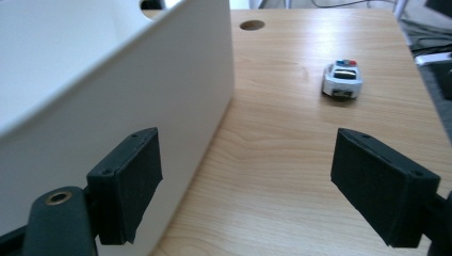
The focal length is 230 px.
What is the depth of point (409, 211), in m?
0.064
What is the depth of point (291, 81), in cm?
31.2
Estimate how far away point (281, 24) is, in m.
0.444
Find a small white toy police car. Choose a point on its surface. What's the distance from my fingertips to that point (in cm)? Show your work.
Where the fingertips would meet: pixel (243, 141), depth ≈ 11.2 cm
Small white toy police car: pixel (342, 81), depth ≈ 25.6 cm
Ahead = object depth - fingertip depth = 25.6 - 11.2 = 14.4 cm
Right of the fingertips ≈ 12.1 cm
Down from the fingertips ≈ -5.8 cm
Distance = sqrt(ahead^2 + right^2 + down^2) = sqrt(14.4^2 + 12.1^2 + (-5.8)^2) = 19.7 cm
